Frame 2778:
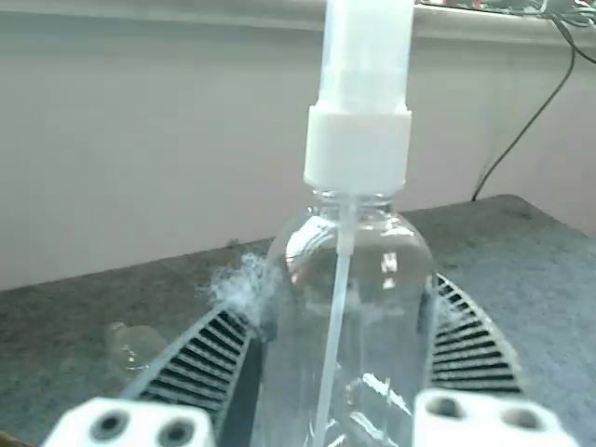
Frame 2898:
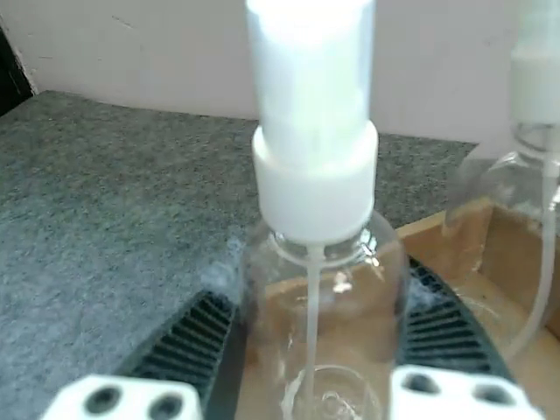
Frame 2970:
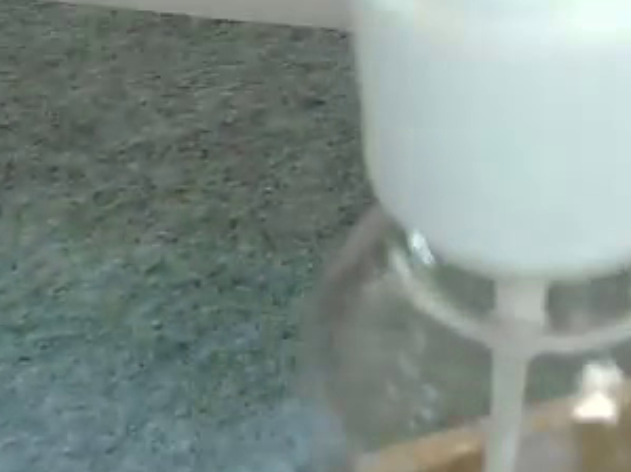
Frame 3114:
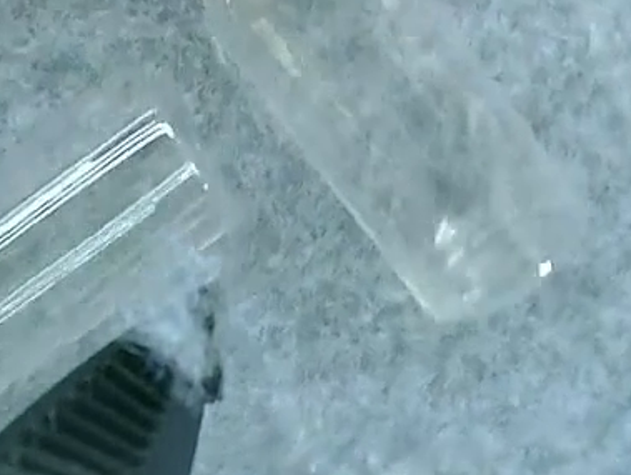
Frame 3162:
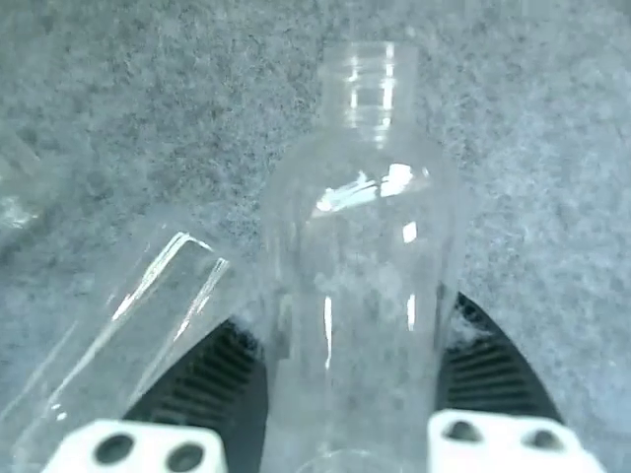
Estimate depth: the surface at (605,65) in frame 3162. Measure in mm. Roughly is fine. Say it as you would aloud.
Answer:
One hundred seventy-eight millimetres.
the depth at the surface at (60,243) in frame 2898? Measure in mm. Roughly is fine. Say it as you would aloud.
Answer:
Two hundred forty-one millimetres.
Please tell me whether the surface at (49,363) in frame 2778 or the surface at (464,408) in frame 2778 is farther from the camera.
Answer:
The surface at (49,363) in frame 2778.
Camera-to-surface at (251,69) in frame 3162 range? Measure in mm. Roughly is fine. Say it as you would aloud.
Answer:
One hundred sixty-three millimetres.
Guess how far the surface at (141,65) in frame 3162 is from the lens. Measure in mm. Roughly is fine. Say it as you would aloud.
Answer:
One hundred fifty-nine millimetres.
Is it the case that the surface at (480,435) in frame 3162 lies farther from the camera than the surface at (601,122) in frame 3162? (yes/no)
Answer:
No.
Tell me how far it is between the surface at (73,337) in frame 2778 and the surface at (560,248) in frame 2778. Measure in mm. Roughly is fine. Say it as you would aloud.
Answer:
Five hundred eighty-nine millimetres.
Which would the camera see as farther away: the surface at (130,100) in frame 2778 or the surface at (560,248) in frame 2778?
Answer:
The surface at (560,248) in frame 2778.
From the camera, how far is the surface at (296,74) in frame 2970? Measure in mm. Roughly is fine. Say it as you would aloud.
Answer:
Two hundred ninety-five millimetres.
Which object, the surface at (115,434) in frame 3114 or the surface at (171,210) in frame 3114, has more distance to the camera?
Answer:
The surface at (171,210) in frame 3114.
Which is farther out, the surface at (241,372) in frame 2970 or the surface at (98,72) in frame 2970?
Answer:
The surface at (98,72) in frame 2970.
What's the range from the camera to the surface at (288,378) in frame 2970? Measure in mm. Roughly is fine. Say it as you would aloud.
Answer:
One hundred ninety-five millimetres.
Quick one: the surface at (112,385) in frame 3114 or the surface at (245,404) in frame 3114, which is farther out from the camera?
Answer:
The surface at (245,404) in frame 3114.
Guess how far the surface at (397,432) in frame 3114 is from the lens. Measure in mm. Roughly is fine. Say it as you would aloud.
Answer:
One hundred ninety-seven millimetres.
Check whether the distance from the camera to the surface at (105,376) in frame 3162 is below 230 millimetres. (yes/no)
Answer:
Yes.
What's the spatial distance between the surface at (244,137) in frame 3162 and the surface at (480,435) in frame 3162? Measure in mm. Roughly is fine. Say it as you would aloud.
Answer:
One hundred twenty-four millimetres.
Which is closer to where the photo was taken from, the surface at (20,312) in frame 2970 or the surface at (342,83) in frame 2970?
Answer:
The surface at (20,312) in frame 2970.
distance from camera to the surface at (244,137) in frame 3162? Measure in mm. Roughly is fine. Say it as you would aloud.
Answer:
One hundred sixty-three millimetres.
